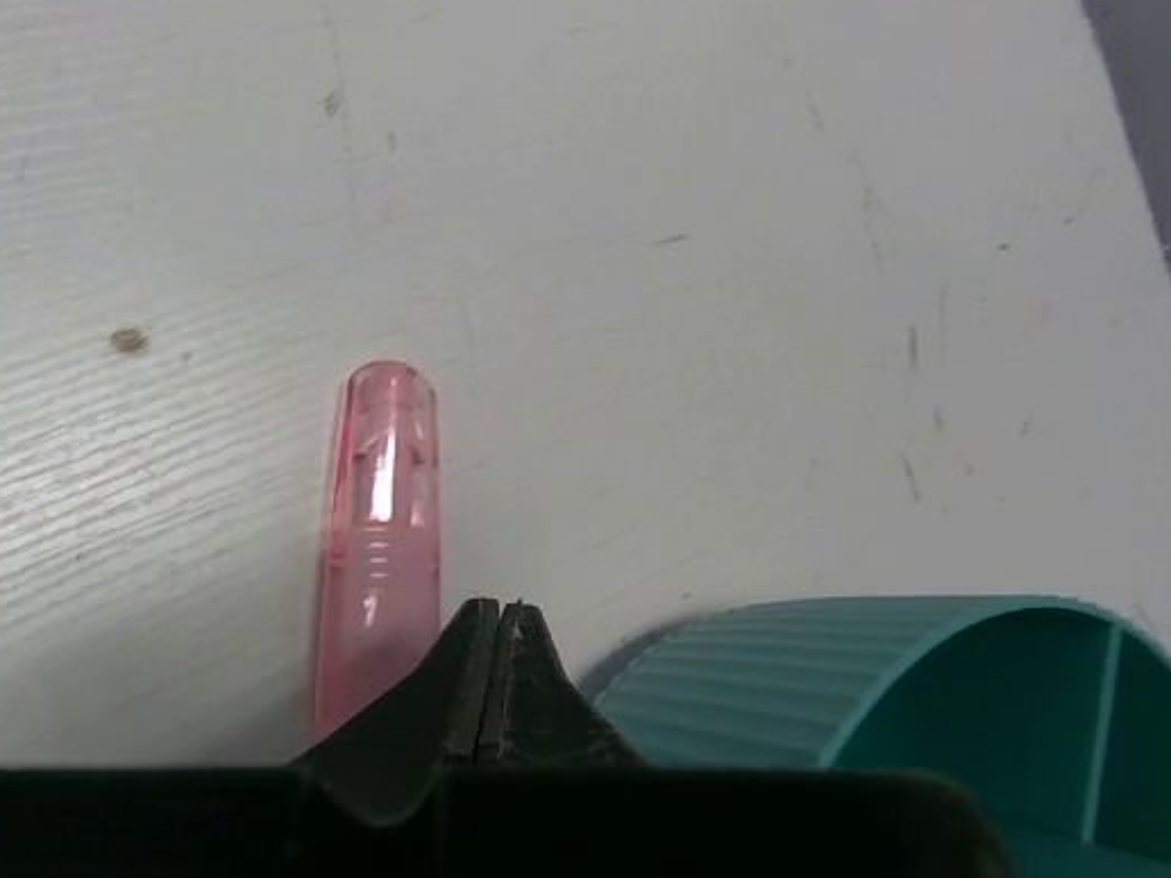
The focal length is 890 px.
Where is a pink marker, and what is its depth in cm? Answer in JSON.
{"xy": [382, 536], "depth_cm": 19.6}
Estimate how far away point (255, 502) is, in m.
0.190
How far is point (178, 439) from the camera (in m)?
0.184
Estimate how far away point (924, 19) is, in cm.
30.7
